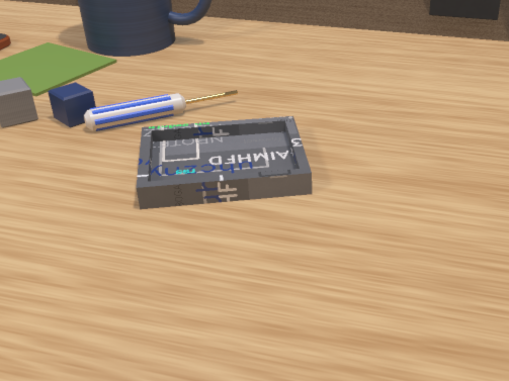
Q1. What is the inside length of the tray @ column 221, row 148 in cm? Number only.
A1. 8.5

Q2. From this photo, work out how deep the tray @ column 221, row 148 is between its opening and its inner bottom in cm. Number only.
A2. 0.8

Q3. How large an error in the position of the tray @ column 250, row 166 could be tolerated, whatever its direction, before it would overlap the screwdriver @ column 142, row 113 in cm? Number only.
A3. 3.3

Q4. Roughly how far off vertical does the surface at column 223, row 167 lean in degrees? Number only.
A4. 90

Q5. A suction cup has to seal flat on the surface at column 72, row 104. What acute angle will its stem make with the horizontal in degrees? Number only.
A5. 0

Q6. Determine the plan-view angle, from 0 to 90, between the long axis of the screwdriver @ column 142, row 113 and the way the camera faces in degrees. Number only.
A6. 70

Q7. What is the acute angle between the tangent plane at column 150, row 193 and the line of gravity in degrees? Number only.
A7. 0

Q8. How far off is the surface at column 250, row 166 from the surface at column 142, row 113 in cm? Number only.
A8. 10.6

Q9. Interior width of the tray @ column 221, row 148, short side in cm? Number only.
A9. 6.6

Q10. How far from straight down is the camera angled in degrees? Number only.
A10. 60

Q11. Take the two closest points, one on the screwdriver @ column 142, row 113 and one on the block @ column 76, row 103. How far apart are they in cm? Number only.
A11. 0.7

